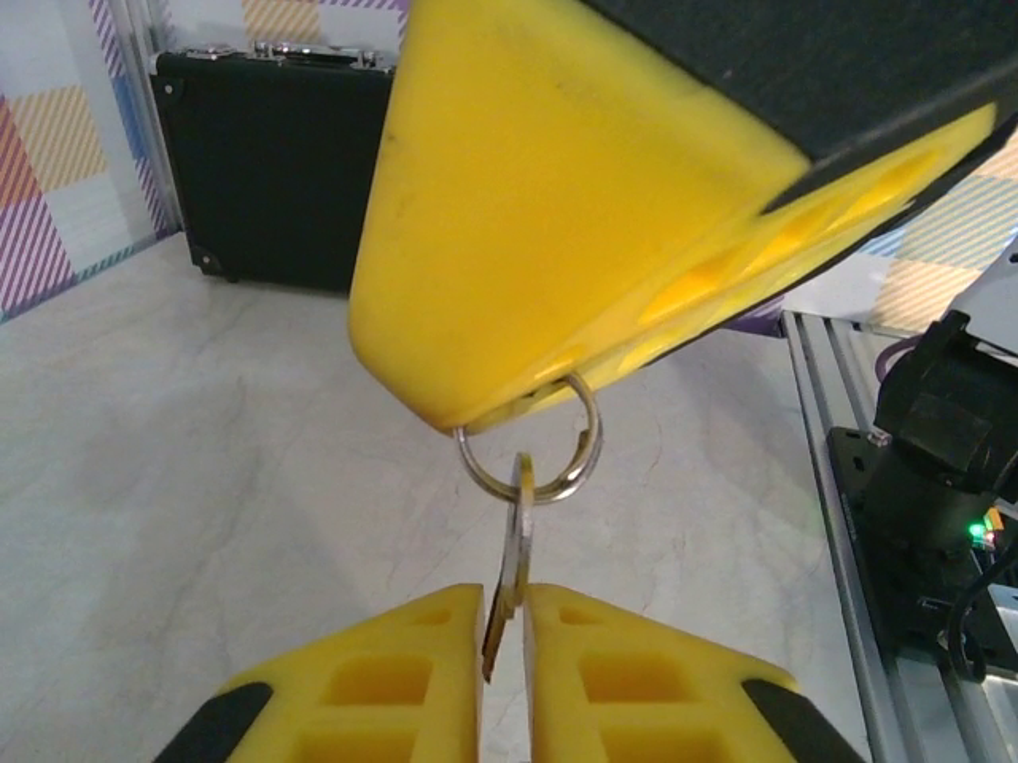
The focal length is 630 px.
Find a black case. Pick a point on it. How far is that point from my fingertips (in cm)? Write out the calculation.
Where the fingertips would meet: pixel (505, 619), depth ≈ 9.3 cm
Black case: pixel (271, 127), depth ≈ 53.7 cm
Ahead = object depth - fingertip depth = 53.7 - 9.3 = 44.4 cm
Right of the fingertips ≈ -19.9 cm
Down from the fingertips ≈ -25.7 cm
Straight-line distance = √(ahead² + right² + down²) = √(44.4² + (-19.9)² + (-25.7)²) = 55.0 cm
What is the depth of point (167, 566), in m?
0.361
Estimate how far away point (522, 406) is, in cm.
6.5
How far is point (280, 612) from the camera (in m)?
0.341
